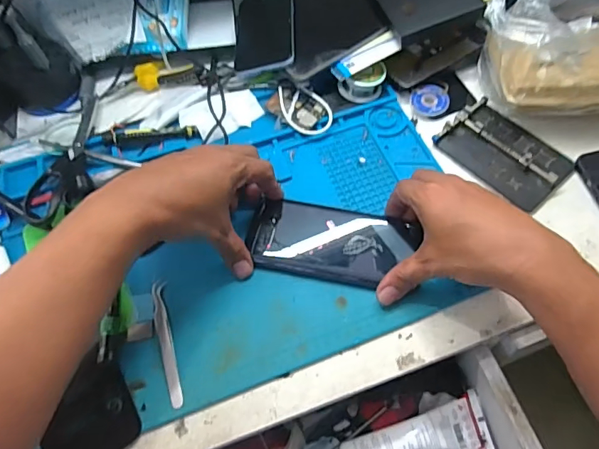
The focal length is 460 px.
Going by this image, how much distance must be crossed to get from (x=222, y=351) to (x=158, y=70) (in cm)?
36.9

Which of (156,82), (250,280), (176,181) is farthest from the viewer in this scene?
(156,82)

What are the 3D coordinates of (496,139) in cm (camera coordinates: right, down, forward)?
(21.8, -9.4, 48.9)

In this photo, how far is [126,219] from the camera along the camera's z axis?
1.098ft

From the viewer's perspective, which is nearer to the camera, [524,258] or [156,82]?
[524,258]

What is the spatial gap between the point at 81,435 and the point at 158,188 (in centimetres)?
21.3

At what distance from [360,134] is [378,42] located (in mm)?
110

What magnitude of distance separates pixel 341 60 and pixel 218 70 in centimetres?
17.0

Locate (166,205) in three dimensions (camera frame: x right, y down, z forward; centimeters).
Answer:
(-9.9, -1.5, 35.2)

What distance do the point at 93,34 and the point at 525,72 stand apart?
1.628 ft

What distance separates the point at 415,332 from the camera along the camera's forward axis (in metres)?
0.412

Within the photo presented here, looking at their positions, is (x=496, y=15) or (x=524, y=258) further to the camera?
(x=496, y=15)

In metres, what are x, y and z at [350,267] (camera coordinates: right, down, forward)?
(0.049, 0.040, 0.438)

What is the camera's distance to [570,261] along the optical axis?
0.320 metres

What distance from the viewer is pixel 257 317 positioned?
433 millimetres

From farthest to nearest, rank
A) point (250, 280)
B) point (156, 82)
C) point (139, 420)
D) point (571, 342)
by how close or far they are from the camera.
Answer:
point (156, 82)
point (250, 280)
point (139, 420)
point (571, 342)

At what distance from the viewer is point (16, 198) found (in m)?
0.496

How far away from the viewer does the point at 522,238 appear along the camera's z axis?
32.8 centimetres

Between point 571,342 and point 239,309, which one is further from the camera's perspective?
point 239,309

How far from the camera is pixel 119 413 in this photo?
0.401m

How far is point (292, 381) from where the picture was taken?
0.405 m

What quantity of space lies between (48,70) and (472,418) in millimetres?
583

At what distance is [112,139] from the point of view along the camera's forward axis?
1.718 feet
